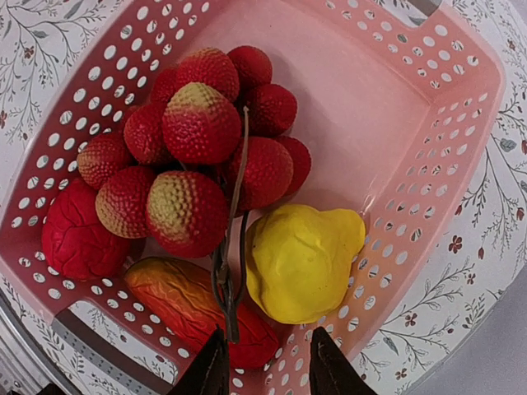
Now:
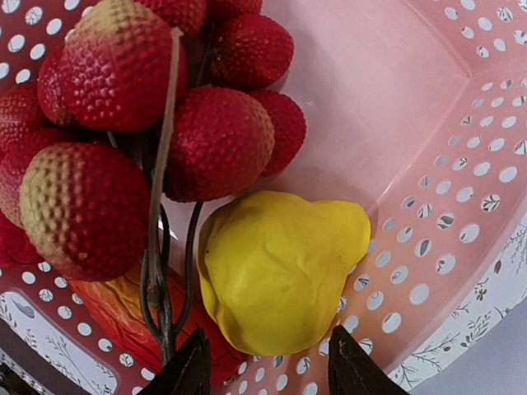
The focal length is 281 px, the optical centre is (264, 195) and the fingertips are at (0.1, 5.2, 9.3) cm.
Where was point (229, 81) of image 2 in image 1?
[256, 132]
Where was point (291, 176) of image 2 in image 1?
[304, 196]
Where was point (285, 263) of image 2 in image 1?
[309, 244]
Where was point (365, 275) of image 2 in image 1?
[364, 258]
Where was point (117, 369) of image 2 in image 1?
[176, 359]
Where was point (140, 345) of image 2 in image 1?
[200, 331]
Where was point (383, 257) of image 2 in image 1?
[376, 244]
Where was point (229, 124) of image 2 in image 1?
[269, 158]
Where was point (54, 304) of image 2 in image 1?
[120, 311]
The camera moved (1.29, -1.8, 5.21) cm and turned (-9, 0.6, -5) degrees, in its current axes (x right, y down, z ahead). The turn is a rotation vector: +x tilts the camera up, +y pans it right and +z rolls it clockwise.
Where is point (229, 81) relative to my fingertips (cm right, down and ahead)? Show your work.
In image 1: (256, 132)
Lens distortion: too large to triangulate
Depth by eye ≈ 10.8 cm
Right of the camera ≈ -1.5 cm
Down from the camera ≈ -4.7 cm
From the fingertips = (right, down, depth) - fingertips = (-1.5, -4.7, 10.8) - (0.1, 5.2, 9.3) = (-1.6, -9.9, 1.5) cm
Between the fingers? no
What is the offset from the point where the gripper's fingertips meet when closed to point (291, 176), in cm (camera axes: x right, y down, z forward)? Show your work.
In image 1: (304, 196)
Lens distortion: small
Without the rotation = (304, 196) rotated by (9, -0.6, 5) degrees = (303, 155)
Disparity in y = 155 - 176 = -21 px
Pixels from centre = 155 - 195 = -40 px
Depth = (focal length × move down - pixels from centre × move ahead) / disparity = (281 × (-1.8) - (-40) × 5.21) / (-21) = (-505.8 - (-208.4)) / (-21) = -297.4 / (-21) = 14.2 cm
Right of the camera = (x - centre x) × depth / focal length = (291 - 264) × 14.2 / 281 = 1.4 cm
Down from the camera = (y - centre y) × depth / focal length = (176 - 195) × 14.2 / 281 = -1.0 cm
From the fingertips = (right, down, depth) - fingertips = (1.4, -1.0, 14.2) - (0.1, 5.2, 9.3) = (1.3, -6.2, 4.9) cm
Between the fingers? no
